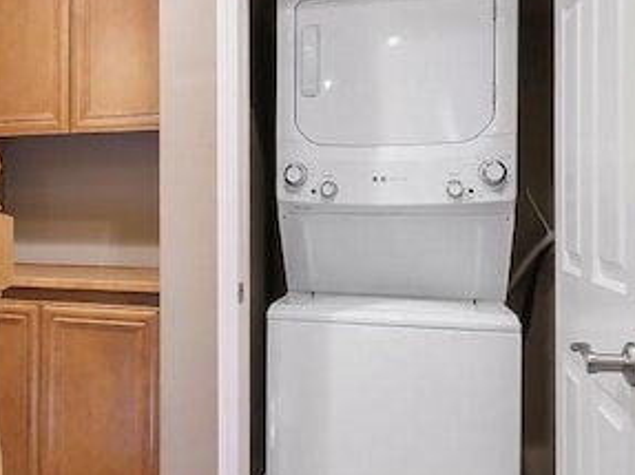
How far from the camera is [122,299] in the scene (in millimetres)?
2262

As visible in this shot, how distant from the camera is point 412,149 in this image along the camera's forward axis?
2233 mm

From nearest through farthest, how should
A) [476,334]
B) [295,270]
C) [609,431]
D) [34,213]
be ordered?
[609,431], [476,334], [295,270], [34,213]

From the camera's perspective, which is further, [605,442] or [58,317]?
[58,317]

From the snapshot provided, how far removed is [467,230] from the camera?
7.67ft

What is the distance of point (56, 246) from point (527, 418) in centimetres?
205

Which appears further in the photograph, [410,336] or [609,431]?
[410,336]

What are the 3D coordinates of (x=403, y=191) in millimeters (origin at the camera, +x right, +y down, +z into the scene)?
(262, -148, 2234)

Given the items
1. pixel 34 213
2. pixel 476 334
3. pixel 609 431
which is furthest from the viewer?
pixel 34 213

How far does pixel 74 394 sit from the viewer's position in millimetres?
2270

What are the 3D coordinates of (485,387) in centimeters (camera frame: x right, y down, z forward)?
(47, 43, 206)

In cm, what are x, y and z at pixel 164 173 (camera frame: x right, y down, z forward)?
(-47, -20, 206)

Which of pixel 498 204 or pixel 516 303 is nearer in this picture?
pixel 498 204

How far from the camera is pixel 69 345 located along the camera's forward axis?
2.27m

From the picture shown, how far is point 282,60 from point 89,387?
50.8 inches

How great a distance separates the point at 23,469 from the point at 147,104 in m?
1.37

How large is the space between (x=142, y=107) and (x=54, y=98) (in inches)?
14.6

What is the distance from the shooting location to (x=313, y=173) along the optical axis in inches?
90.1

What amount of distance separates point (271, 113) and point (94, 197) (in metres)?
0.84

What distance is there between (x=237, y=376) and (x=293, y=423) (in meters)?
0.29

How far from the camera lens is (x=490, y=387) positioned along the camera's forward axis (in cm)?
205

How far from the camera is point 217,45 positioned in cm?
199

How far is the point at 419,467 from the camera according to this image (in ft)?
6.88
